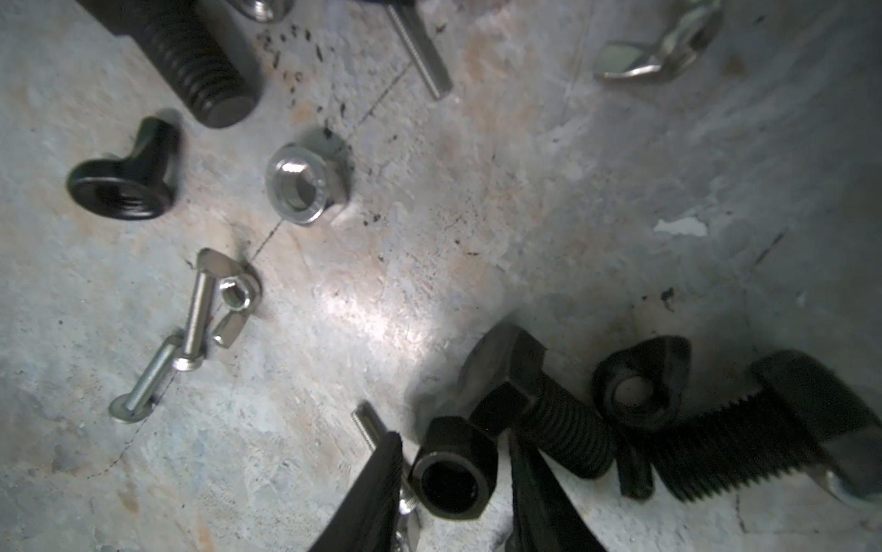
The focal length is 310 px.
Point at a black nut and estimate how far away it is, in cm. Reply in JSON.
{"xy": [457, 457], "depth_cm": 8.2}
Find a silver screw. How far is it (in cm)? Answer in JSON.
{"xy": [130, 409], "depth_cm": 11.4}
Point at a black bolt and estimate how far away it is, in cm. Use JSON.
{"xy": [804, 422], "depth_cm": 6.3}
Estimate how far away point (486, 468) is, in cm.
8.4
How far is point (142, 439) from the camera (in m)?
0.128
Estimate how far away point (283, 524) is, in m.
0.122
